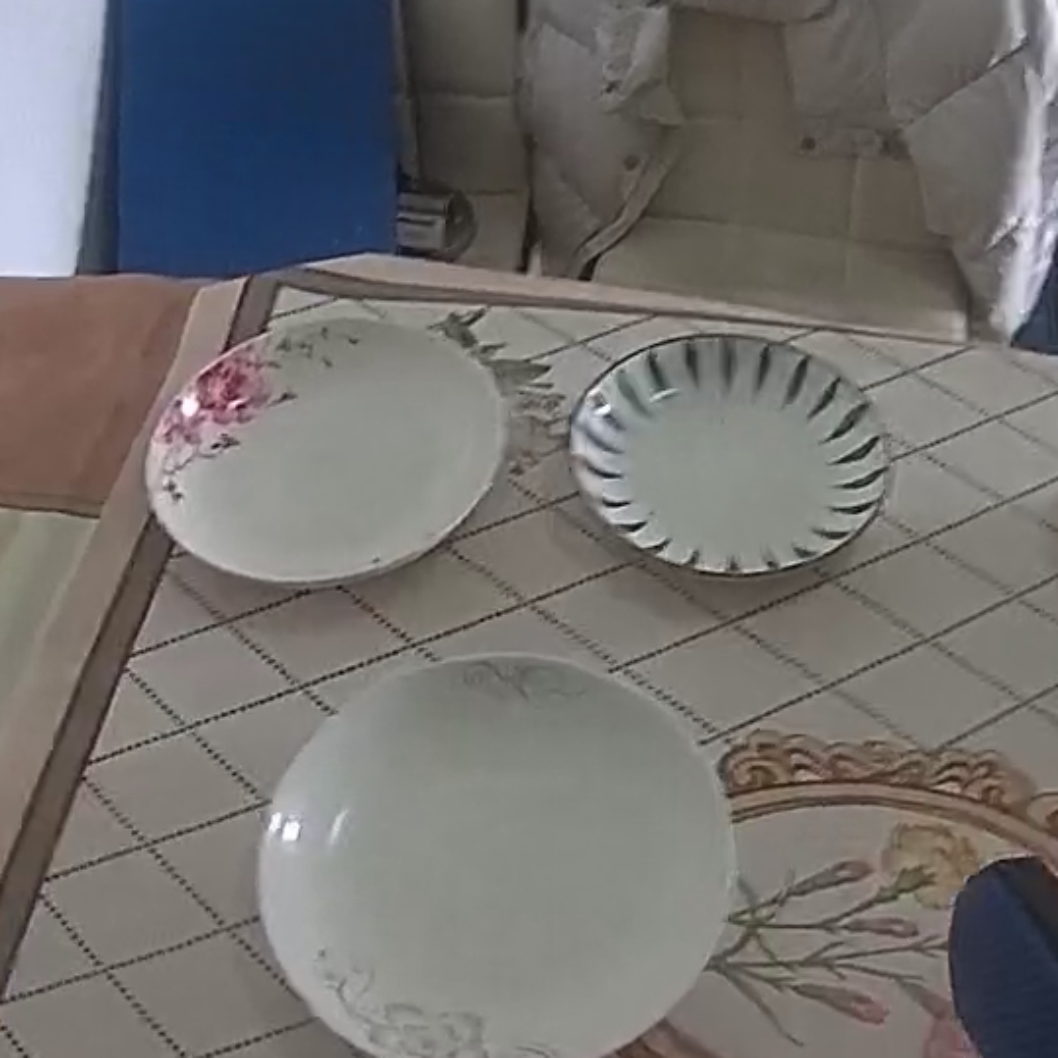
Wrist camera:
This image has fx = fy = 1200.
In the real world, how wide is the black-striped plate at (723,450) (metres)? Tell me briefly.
Probably around 0.186 meters.

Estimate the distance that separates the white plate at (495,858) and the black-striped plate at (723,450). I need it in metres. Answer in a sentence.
That's roughly 0.279 meters.

